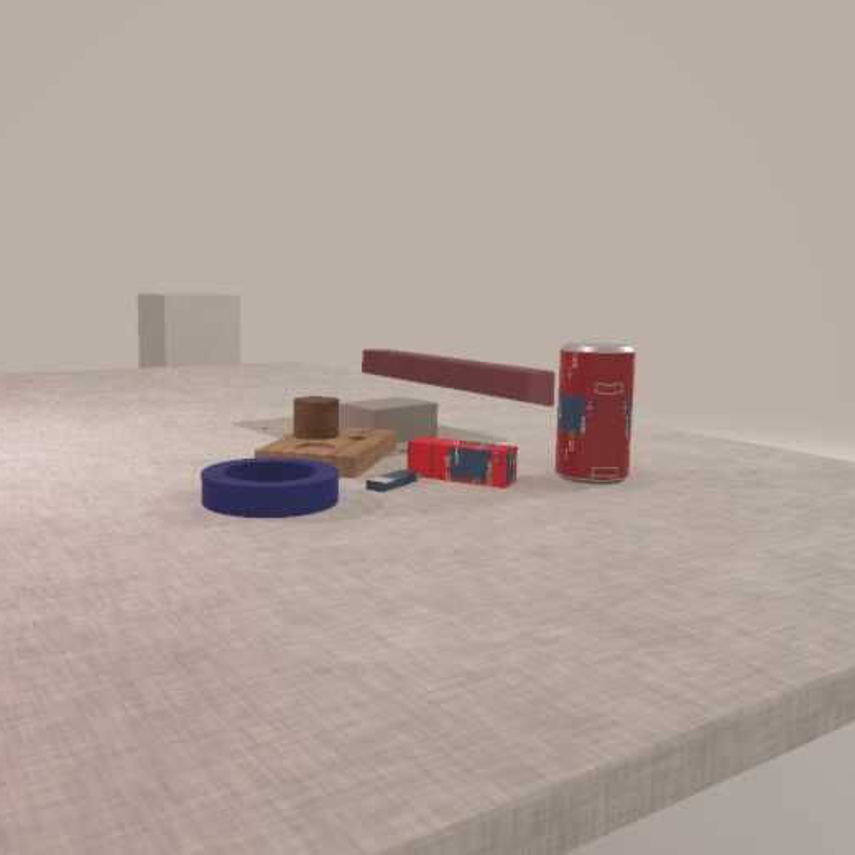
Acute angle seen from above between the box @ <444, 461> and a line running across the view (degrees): 26
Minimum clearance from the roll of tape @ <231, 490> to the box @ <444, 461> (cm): 9.4
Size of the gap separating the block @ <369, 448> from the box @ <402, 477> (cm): 3.1
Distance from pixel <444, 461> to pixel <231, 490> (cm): 21.2
